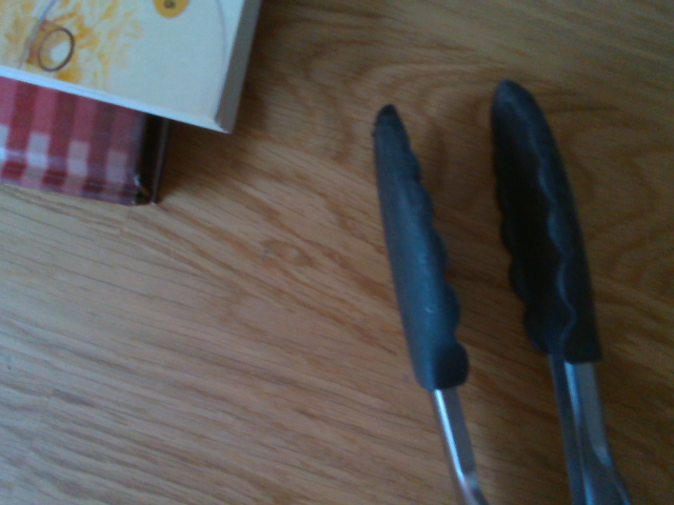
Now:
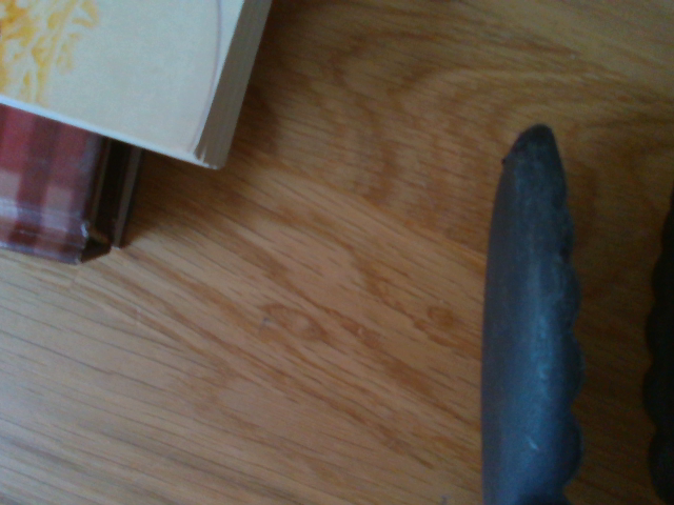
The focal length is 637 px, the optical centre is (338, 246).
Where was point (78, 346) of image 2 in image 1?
[126, 280]
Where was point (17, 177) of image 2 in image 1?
[86, 145]
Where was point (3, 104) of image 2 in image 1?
[75, 94]
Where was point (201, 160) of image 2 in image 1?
[218, 125]
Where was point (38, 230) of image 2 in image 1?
[103, 182]
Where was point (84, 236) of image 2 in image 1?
[136, 185]
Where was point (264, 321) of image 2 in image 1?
[264, 252]
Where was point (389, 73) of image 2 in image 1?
[343, 69]
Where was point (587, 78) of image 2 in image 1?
[482, 65]
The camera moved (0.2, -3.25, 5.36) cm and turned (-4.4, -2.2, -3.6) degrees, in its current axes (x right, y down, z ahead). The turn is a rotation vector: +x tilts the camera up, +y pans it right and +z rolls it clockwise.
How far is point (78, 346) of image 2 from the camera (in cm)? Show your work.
In image 1: (126, 280)
Lens distortion: small
With the camera's turn undone = (126, 280) rotated by (4.4, 2.2, 3.6) degrees = (153, 219)
Shift in y = 219 - 346 = -127 px
Pixels from centre = 219 - 246 = -27 px
Depth = (focal length × move down - pixels from centre × move ahead) / shift = (637 × (-3.25) - (-27) × 5.36) / (-127) = (-2070.25 - (-144.72)) / (-127) = -1925.53 / (-127) = 15.2 cm
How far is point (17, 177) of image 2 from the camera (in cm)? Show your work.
In image 1: (86, 145)
Lens distortion: small
With the camera's turn undone = (86, 145) rotated by (4.4, 2.2, 3.6) degrees = (118, 81)
Shift in x = 118 - 17 = 101 px
Pixels from centre = 118 - 338 = -220 px
Depth = (focal length × move right - pixels from centre × move ahead) / shift = (637 × 0.2 - (-220) × 5.36) / 101 = (127.4 - (-1179.2)) / 101 = 1306.6 / 101 = 12.9 cm
